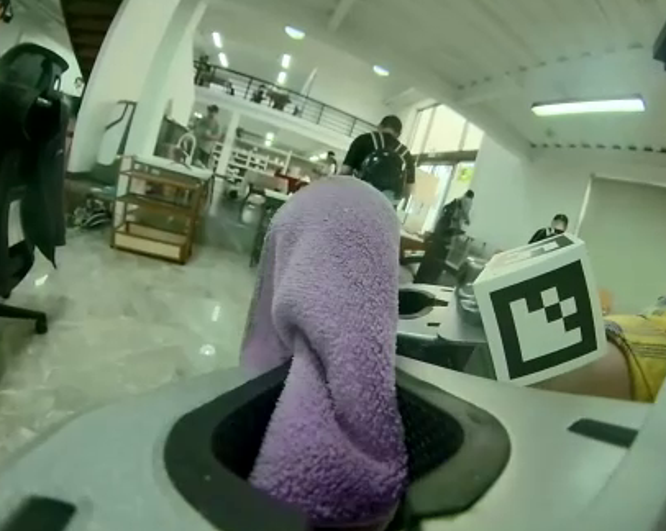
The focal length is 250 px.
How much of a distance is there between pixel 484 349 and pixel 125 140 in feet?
11.461

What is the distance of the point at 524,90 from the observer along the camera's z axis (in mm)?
1913

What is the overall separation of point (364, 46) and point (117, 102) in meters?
3.009

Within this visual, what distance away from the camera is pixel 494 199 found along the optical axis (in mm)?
4065

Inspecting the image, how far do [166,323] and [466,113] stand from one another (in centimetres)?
403.1

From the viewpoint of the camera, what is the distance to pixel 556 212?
3068 mm

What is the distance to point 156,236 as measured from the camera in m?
1.923

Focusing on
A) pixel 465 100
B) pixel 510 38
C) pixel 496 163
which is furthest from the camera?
pixel 496 163

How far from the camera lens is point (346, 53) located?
2.245 meters

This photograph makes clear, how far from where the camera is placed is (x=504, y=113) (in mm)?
2794

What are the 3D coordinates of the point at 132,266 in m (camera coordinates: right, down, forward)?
(-1.541, 0.045, 1.603)

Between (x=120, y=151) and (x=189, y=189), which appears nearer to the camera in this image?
(x=189, y=189)

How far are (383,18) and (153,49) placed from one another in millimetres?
2922

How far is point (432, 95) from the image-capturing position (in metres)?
2.665

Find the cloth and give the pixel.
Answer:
(333,320)

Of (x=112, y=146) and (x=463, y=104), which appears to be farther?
(x=463, y=104)

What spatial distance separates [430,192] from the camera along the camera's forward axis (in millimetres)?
4918

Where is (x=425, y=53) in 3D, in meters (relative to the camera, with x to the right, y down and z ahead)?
(1.099, -2.412, 2.158)
